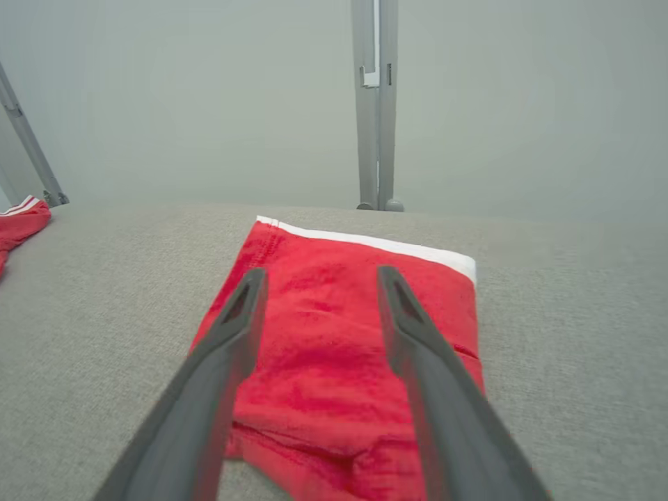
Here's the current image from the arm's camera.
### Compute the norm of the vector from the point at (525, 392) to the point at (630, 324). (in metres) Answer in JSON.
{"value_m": 0.107}

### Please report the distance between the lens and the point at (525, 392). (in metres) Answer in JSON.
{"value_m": 0.202}

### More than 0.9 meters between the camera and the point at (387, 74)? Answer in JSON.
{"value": false}

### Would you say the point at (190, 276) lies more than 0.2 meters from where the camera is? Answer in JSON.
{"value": true}

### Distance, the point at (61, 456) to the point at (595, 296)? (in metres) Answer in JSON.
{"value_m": 0.373}

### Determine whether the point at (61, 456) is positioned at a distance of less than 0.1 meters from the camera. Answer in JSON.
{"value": false}

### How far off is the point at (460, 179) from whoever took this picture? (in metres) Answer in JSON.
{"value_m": 0.609}

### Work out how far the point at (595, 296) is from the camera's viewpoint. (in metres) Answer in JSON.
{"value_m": 0.267}

